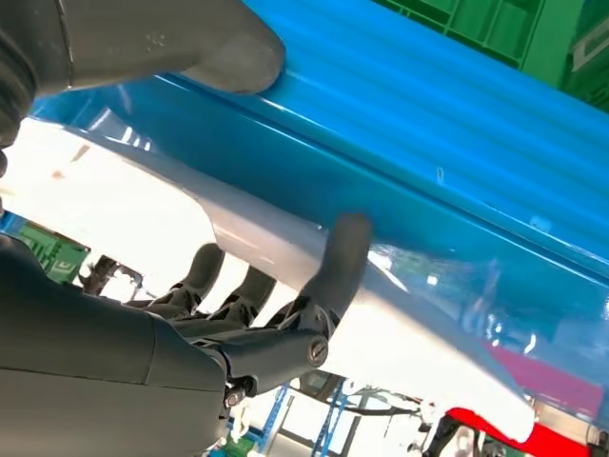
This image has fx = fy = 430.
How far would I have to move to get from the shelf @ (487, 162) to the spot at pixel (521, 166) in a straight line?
1.2cm.
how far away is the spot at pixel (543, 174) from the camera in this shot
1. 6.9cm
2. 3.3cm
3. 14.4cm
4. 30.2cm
3. 14.4cm
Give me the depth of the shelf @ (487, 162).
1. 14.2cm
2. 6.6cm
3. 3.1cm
1. 14.2cm
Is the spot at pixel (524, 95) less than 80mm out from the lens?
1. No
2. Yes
1. No
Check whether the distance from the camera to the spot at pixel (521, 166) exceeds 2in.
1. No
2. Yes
2. Yes
